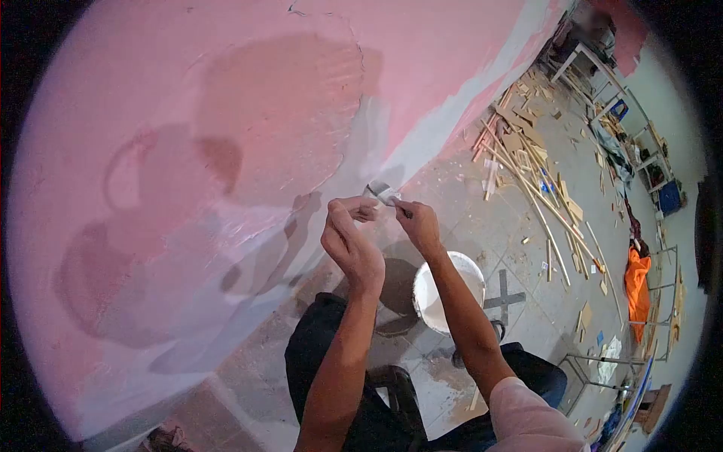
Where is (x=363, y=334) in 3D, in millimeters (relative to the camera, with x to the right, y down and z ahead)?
(3, 141, 304)

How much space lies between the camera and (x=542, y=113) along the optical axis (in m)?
1.355

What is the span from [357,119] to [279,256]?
32.6 cm

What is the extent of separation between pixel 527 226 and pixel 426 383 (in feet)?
3.318

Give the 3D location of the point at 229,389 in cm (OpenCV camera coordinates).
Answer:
(-60.1, 70.5, 74.8)

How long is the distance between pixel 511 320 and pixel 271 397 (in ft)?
4.064

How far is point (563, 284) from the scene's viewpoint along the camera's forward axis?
0.983m

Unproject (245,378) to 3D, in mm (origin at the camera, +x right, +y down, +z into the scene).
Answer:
(-525, 649, 800)

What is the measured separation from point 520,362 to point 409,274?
58.9cm

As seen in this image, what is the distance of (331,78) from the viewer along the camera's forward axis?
0.194 meters

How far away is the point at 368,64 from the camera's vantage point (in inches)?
8.53

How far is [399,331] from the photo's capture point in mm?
917

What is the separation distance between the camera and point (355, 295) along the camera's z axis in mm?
305

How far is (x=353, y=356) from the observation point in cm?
29.6

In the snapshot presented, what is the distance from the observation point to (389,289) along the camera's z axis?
38.02 inches

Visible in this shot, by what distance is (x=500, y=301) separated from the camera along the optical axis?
3.196 ft
